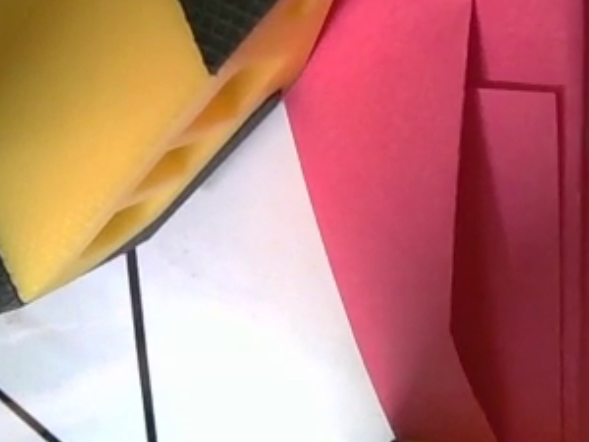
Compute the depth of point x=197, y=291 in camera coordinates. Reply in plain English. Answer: Depth: 0.127 m.
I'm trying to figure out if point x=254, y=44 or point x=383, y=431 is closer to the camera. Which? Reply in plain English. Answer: Closer: point x=254, y=44
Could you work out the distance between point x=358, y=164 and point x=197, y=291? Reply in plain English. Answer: My estimate is 0.049 m.
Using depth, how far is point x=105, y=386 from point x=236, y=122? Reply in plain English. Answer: roughly 0.090 m
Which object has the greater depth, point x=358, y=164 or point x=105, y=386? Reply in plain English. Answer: I think point x=105, y=386.
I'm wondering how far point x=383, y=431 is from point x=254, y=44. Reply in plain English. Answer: Around 0.052 m, point to point.
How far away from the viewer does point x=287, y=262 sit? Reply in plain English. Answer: Point x=287, y=262 sits about 0.106 m away.
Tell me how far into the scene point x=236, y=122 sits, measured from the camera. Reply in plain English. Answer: Looks like 0.091 m.
